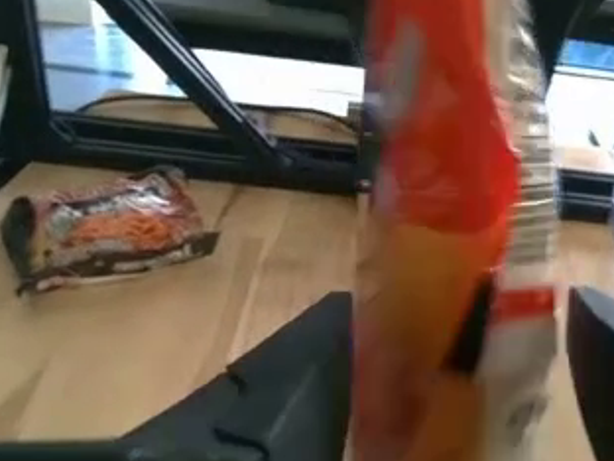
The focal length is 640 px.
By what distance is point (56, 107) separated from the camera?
70.2 centimetres

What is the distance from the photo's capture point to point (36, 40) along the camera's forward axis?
574 mm

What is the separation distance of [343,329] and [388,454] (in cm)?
2.1

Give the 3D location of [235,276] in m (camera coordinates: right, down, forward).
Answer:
(-0.052, 0.034, 0.499)

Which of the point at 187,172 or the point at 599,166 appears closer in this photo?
the point at 187,172

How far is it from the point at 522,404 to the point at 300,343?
0.035m

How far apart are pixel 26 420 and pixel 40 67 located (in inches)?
12.94

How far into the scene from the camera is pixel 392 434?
0.309ft

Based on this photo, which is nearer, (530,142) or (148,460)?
(148,460)

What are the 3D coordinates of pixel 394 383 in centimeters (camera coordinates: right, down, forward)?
(1.3, 2.2, 9.4)

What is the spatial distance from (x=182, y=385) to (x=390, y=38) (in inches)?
13.58

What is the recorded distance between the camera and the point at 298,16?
34.82 inches

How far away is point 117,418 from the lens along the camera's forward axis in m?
0.385

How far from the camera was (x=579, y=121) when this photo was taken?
2915mm

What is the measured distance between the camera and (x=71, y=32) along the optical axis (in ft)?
11.799

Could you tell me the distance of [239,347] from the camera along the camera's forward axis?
437 mm

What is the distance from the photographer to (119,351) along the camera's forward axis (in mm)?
430

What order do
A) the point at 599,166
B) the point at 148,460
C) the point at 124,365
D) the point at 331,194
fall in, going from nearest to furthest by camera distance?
the point at 148,460
the point at 124,365
the point at 331,194
the point at 599,166

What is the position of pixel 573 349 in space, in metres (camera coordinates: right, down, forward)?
(0.042, 0.019, 0.096)

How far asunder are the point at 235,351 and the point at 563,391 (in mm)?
220

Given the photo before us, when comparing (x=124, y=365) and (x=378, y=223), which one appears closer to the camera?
(x=378, y=223)

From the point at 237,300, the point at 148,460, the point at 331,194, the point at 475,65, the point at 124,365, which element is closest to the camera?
the point at 148,460
